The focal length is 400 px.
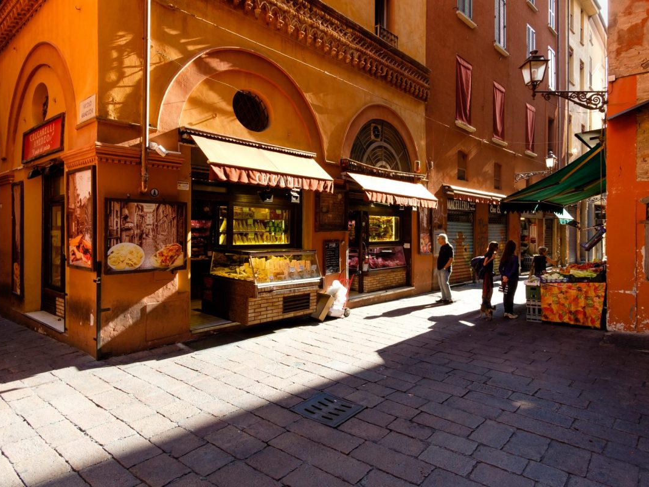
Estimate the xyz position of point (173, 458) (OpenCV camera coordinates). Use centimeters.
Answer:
(-123, 175, 323)

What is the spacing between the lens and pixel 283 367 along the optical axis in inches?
215

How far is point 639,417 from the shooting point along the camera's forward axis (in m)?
4.09

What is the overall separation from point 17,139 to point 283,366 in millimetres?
7672

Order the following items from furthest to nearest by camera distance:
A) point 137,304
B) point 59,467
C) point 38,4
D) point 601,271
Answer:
point 601,271, point 38,4, point 137,304, point 59,467

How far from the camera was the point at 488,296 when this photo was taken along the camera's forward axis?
28.1 ft

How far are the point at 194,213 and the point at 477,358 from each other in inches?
280

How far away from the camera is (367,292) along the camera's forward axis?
1045 centimetres

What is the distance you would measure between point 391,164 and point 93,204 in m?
7.64

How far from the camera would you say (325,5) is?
28.2 feet

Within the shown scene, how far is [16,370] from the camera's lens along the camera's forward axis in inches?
207

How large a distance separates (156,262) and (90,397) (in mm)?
2140

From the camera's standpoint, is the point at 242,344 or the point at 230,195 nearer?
the point at 242,344

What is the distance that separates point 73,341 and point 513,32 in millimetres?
18893

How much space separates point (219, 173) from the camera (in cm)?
595

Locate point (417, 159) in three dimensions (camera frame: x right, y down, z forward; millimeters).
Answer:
(2702, -2454, 11775)

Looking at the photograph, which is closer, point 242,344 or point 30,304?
point 242,344

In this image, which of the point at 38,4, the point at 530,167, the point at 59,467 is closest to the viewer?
the point at 59,467

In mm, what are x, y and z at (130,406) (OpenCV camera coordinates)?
(-2049, 1717, 4170)

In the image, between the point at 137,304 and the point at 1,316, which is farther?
the point at 1,316

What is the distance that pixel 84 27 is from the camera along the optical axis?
5.76 meters

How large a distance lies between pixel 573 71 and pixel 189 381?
1042 inches

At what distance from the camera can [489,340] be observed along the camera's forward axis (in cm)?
694
